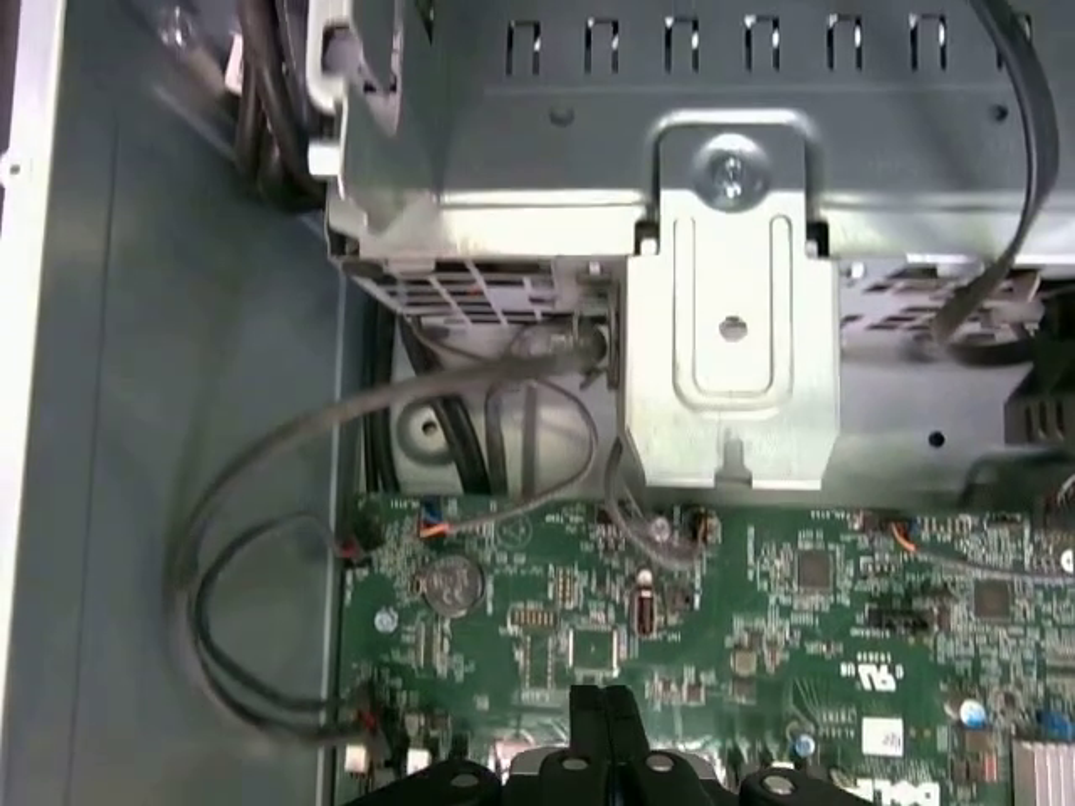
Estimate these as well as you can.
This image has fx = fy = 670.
Operator: Suppose you trimmed away the right half of the picture. Would most of the green motherboard at pixel (x=815, y=647) remain?
Robot: No
Operator: Is the right half of the image free of the part of the green motherboard at pixel (x=815, y=647)?
Robot: No
